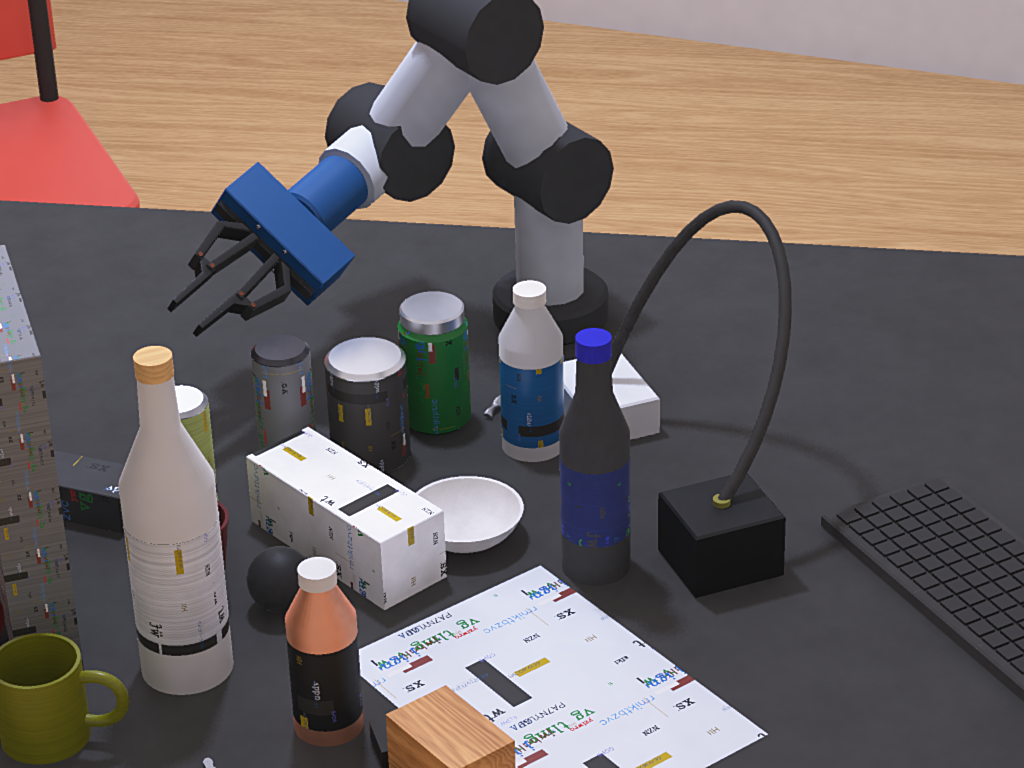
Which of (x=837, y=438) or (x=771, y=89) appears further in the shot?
(x=771, y=89)

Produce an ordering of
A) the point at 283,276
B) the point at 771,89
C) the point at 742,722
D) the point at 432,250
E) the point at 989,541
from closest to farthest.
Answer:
the point at 742,722 < the point at 989,541 < the point at 283,276 < the point at 432,250 < the point at 771,89

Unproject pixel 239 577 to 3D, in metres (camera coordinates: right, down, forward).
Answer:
(-0.237, 0.169, 2.310)

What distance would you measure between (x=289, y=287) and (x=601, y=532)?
0.40 m

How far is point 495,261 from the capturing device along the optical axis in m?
2.78

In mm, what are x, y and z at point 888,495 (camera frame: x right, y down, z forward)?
(336, 100, 2367)

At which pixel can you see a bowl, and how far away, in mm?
(474, 511), 2376 mm

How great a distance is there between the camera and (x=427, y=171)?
101.09 inches

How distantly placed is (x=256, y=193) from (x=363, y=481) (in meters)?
0.33

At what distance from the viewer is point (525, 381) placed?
2.41m

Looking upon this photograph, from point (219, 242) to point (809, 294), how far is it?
0.63 metres

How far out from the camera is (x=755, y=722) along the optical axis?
2122 millimetres

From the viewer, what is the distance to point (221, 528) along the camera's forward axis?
223.9cm

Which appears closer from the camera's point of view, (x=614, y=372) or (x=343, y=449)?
(x=343, y=449)

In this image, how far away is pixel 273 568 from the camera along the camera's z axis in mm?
2231

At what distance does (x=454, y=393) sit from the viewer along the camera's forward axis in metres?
2.47

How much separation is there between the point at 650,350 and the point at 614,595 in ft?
1.35

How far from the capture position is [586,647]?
7.254ft
